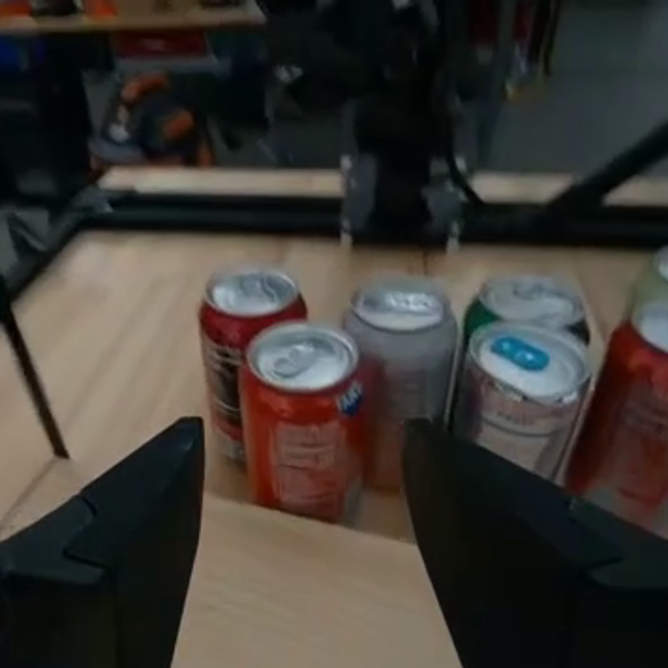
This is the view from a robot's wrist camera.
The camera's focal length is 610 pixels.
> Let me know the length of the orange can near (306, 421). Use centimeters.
Somewhere around 10.2 centimeters.
